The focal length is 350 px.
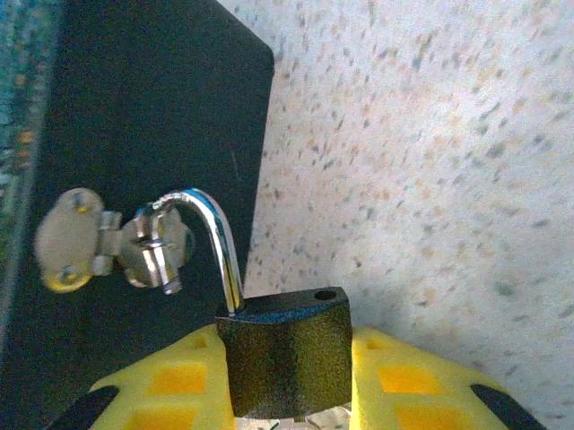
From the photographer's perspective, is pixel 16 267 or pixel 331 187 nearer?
pixel 16 267

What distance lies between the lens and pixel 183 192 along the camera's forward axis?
0.292ft

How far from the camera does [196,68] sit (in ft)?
0.336

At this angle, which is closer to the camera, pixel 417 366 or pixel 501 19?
pixel 417 366

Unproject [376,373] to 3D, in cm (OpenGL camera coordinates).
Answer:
(1.7, -3.1, -6.9)

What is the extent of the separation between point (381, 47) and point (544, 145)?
0.056 meters

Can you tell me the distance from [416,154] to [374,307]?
46 millimetres

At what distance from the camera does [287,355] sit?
0.264 ft

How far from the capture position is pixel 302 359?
8.1 centimetres

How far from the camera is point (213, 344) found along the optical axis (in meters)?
0.082

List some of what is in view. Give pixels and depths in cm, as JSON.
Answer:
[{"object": "small dark-bodied padlock", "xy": [285, 350], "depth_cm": 8.0}]

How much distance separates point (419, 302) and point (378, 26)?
8.7 cm

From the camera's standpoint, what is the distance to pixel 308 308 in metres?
0.083

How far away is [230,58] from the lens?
0.374 ft

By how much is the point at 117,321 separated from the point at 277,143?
0.258 feet

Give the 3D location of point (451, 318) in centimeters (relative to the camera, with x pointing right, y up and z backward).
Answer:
(4.2, -2.6, -9.0)

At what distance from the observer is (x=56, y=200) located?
2.88 inches

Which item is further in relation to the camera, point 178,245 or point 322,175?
point 322,175
